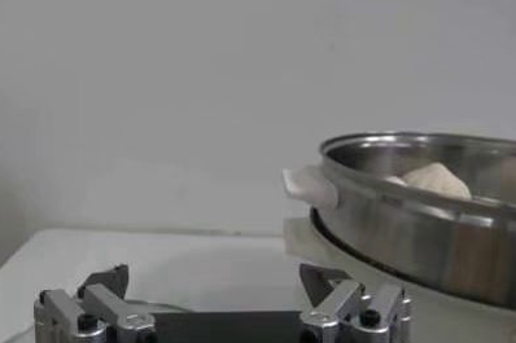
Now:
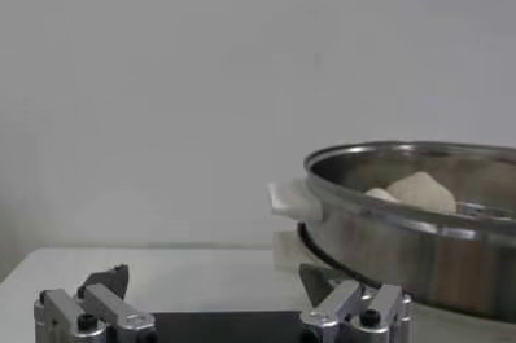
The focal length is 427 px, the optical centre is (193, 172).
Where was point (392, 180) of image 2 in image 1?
[406, 170]
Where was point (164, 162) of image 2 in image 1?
[173, 146]
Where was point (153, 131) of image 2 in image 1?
[163, 114]
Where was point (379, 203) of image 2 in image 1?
[397, 189]
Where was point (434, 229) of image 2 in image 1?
[452, 216]
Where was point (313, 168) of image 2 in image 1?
[328, 155]
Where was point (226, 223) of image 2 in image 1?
[233, 210]
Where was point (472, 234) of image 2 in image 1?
[491, 222]
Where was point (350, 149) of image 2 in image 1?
[366, 138]
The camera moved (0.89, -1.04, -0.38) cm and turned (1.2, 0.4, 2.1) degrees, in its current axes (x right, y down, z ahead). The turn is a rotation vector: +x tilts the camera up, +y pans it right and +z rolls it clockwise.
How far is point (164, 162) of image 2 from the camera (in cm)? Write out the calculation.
Match in image 1: (173, 146)
Lens distortion: small
Without the rotation = (173, 146) rotated by (-1.2, -0.4, -2.1) degrees = (169, 156)
Disparity in y = 156 - 162 = -6 px, too small to triangulate
Estimated depth: about 73.3 cm
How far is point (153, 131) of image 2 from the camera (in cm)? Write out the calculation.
Match in image 1: (163, 114)
Lens distortion: small
Without the rotation = (163, 114) rotated by (-1.2, -0.4, -2.1) degrees = (158, 124)
Disparity in y = 124 - 131 = -7 px, too small to triangulate
Estimated depth: about 72.0 cm
